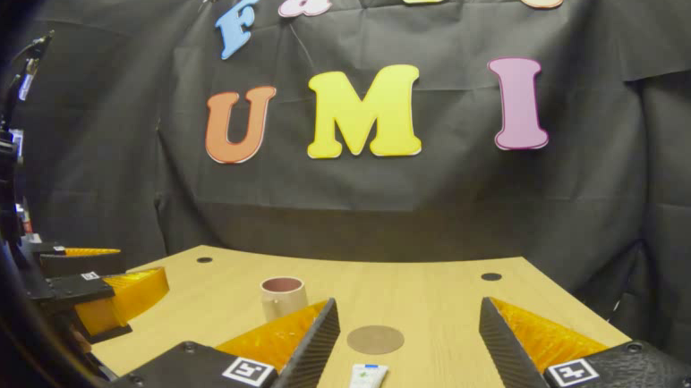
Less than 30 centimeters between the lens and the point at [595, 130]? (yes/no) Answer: No.
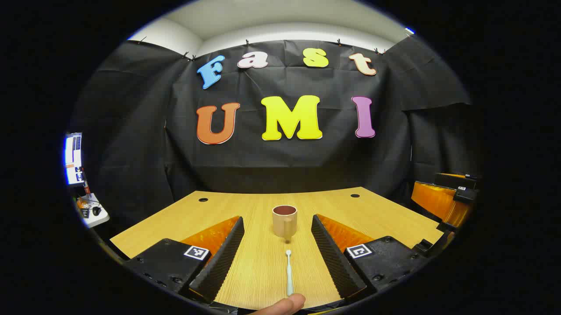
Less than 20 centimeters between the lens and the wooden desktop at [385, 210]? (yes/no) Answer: No.
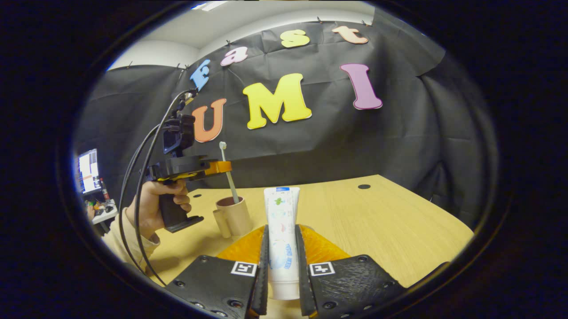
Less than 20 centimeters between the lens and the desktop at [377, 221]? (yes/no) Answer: No.
